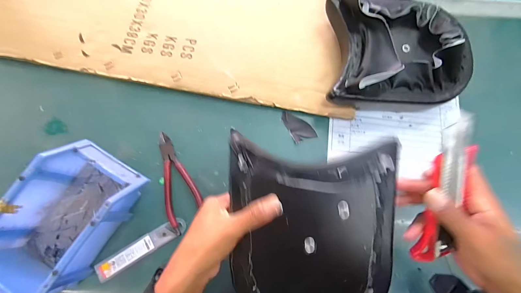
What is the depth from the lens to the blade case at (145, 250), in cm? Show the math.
Edges: (97, 275), (184, 220)
Physical span parallel to the image plane ≈ 14.4 cm
Apparent span = √((184 - 97)² + (275 - 220)²) = 103 px
Focal length ≈ 250 px
Distance = focal length · physical span / apparent span = 250 · 14.4 / 103 = 35.0 cm
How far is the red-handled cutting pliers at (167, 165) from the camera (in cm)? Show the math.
Edges: (167, 135), (177, 235)
Physical span parallel to the image plane ≈ 15.0 cm
Apparent span = √((177 - 167)² + (235 - 135)²) = 100 px
Distance = focal length · physical span / apparent span = 250 · 15.0 / 100 = 37.5 cm
